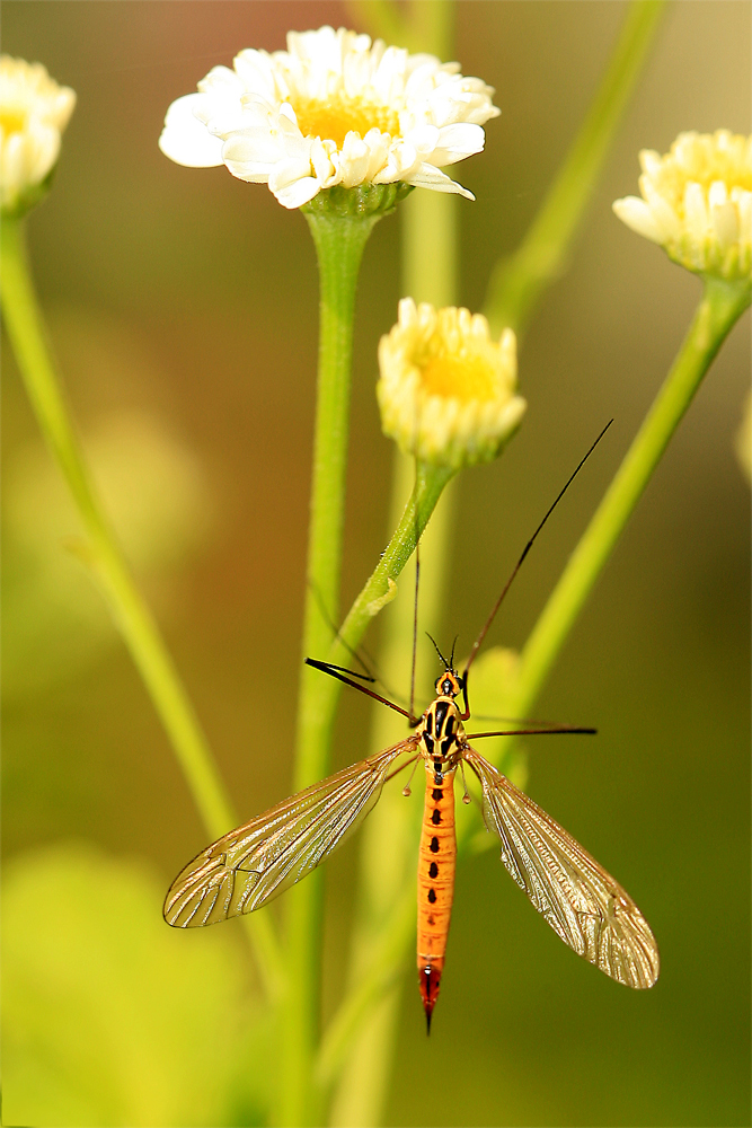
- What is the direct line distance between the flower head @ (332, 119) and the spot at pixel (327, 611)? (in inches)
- 1 inch
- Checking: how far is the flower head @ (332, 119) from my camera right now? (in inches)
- 3 inches
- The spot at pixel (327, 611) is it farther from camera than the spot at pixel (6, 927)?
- No
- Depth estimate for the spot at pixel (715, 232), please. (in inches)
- 3 inches
